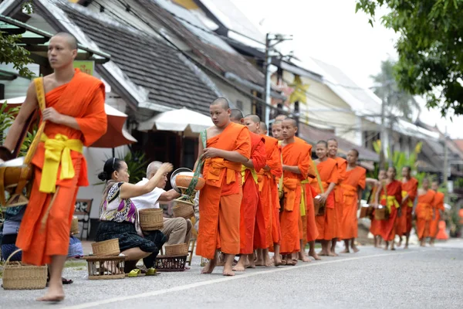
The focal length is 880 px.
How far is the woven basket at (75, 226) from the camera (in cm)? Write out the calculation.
Endpoints: (74, 215), (74, 234)
True size ≈ 19.8 cm
Apparent size = 234 - 215 = 19 px
Depth = focal length * true size / apparent size = 880 * 19.8 / 19 = 917.1 cm
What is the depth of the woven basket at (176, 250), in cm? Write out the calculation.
Endpoints: (164, 250), (188, 249)
True size ≈ 27.4 cm
Apparent size = sqrt((188 - 164)^2 + (250 - 249)^2) = 24 px
Depth = focal length * true size / apparent size = 880 * 27.4 / 24 = 1004.7 cm
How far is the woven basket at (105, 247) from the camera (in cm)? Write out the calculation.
Endpoints: (92, 250), (119, 246)
True size ≈ 27.6 cm
Apparent size = sqrt((119 - 92)^2 + (250 - 246)^2) = 27 px
Depth = focal length * true size / apparent size = 880 * 27.6 / 27 = 899.6 cm
